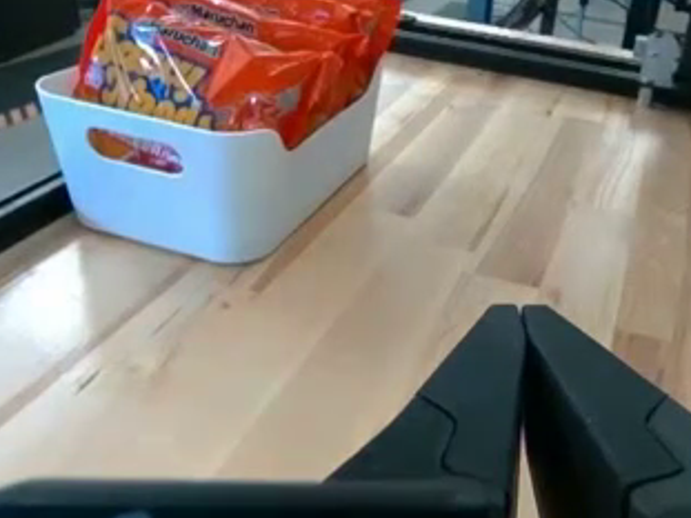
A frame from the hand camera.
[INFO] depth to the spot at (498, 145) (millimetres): 563
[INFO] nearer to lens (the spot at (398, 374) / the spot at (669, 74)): spot at (398, 374)
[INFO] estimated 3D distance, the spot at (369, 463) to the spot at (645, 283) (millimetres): 377
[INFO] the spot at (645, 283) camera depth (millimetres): 398
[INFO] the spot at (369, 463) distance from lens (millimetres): 62
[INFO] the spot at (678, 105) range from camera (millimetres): 657
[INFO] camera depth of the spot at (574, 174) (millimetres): 522
